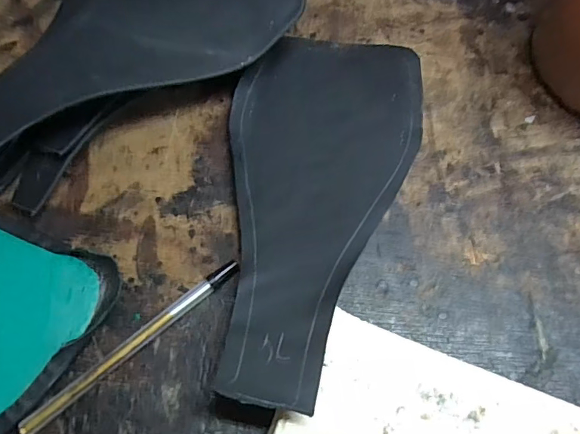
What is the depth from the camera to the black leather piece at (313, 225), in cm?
23.6
